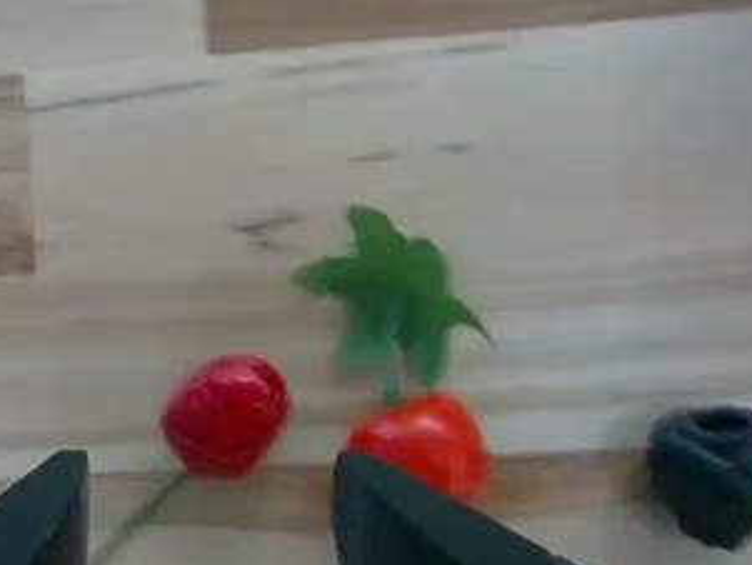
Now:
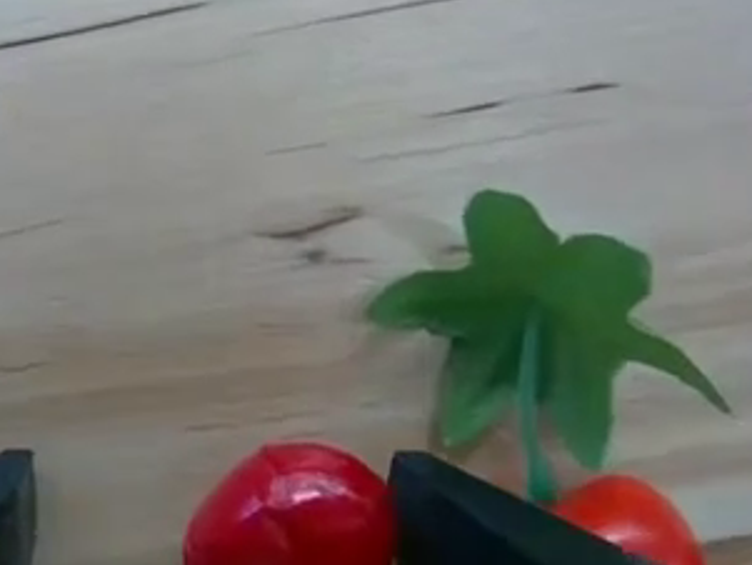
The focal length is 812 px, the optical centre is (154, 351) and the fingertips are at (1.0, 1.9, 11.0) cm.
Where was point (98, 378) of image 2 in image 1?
[126, 309]
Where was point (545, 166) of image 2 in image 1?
[421, 195]
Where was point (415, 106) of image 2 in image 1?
[341, 153]
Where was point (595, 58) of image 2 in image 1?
[458, 129]
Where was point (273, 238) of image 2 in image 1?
[240, 230]
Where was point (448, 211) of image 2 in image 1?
[343, 218]
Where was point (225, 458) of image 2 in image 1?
[195, 360]
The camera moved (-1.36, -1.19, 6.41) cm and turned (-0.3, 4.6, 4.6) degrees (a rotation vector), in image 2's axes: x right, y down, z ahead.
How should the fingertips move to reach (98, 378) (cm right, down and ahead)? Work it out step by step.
Match in image 1: (126, 309)
Lens distortion: small
Without the rotation = (126, 309) rotated by (0.3, -4.6, -4.6) degrees = (57, 309)
Disparity in y = 309 - 378 = -69 px
Pixels from centre = 309 - 351 = -42 px
Depth = (focal length * move down - pixels from centre * move ahead) / disparity = (812 * (-1.19) - (-42) * 6.41) / (-69) = (-966.28 - (-269.22)) / (-69) = -697.06 / (-69) = 10.1 cm
Right of the camera = (x - centre x) * depth / focal length = (98 - 154) * 10.1 / 812 = -0.7 cm
Down from the camera = (y - centre y) * depth / focal length = (378 - 351) * 10.1 / 812 = 0.3 cm
From the fingertips = (right, down, depth) - fingertips = (-0.7, 0.3, 10.1) - (1.0, 1.9, 11.0) = (-1.7, -1.6, -0.9) cm
Between the fingers? maybe
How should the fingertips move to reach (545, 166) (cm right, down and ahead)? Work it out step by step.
Match in image 1: (421, 195)
Lens distortion: small
Without the rotation = (421, 195) rotated by (0.3, -4.6, -4.6) degrees = (338, 176)
Disparity in x = 338 - 545 = -207 px
Pixels from centre = 338 - 154 = 184 px
Depth = (focal length * move right - pixels from centre * move ahead) / disparity = (812 * (-1.36) - 184 * 6.41) / (-207) = (-1104.32 - 1179.44) / (-207) = -2283.76 / (-207) = 11.0 cm
Right of the camera = (x - centre x) * depth / focal length = (545 - 154) * 11.0 / 812 = 5.3 cm
Down from the camera = (y - centre y) * depth / focal length = (166 - 351) * 11.0 / 812 = -2.5 cm
From the fingertips = (right, down, depth) - fingertips = (5.3, -2.5, 11.0) - (1.0, 1.9, 11.0) = (4.3, -4.4, 0.0) cm
Between the fingers? no
